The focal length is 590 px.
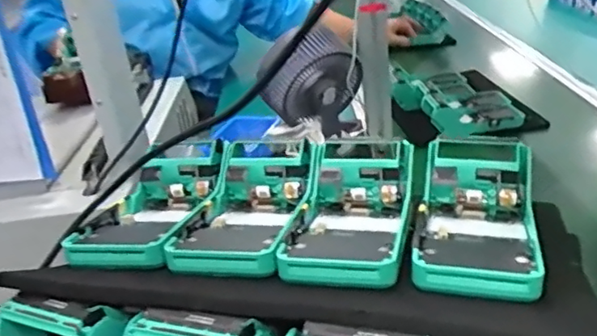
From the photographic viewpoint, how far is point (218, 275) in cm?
36.8

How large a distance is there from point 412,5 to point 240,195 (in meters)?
1.50

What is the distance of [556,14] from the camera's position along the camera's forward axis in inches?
77.95

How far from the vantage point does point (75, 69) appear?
3.293 ft

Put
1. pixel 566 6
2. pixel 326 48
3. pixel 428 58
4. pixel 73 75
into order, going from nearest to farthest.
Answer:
pixel 326 48 → pixel 73 75 → pixel 428 58 → pixel 566 6

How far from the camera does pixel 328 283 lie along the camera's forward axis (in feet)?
1.15

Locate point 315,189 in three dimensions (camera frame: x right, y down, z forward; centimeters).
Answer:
(1.4, 1.7, 46.2)

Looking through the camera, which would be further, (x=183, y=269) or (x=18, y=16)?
(x=18, y=16)

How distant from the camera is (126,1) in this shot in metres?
1.23

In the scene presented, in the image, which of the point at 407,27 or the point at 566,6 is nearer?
the point at 407,27

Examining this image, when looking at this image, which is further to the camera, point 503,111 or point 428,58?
point 428,58

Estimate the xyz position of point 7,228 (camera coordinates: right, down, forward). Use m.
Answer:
(-0.363, 0.076, 0.733)

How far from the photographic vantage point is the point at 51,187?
30.71 inches

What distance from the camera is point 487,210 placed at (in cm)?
44.4

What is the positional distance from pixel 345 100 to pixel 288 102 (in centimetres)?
9.3

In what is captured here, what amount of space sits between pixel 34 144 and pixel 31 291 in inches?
17.69

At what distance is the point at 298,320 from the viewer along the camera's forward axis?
0.993ft

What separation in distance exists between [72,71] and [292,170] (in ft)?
2.17

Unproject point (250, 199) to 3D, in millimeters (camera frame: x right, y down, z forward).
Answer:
(-40, 26, 487)

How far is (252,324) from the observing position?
302 mm

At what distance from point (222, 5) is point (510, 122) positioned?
0.78 m

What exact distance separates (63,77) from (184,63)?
400 millimetres

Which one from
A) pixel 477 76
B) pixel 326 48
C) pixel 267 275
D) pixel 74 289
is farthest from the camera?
pixel 477 76
